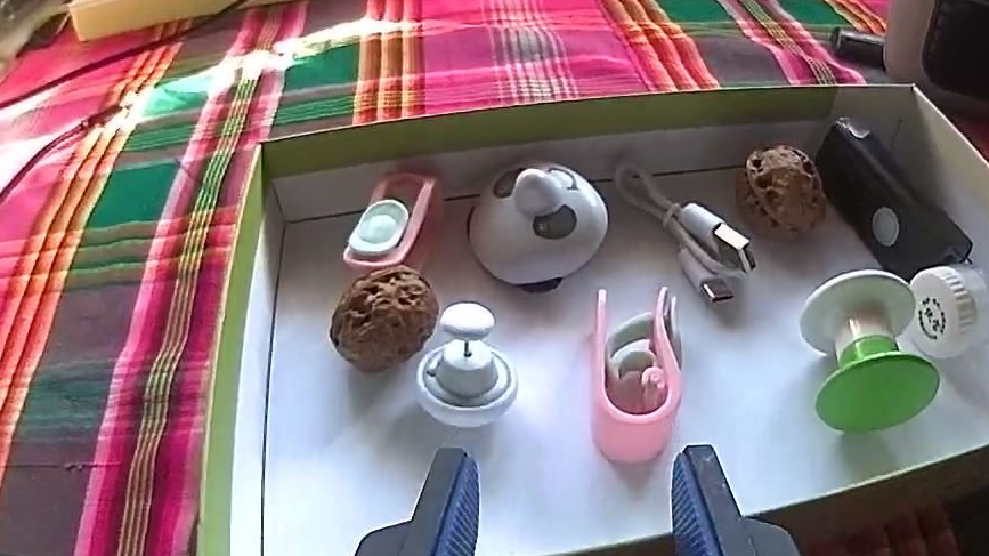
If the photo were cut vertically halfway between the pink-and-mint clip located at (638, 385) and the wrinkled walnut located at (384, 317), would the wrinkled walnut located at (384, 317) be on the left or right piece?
left
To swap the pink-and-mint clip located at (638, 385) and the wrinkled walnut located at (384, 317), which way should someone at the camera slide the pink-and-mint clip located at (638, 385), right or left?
left
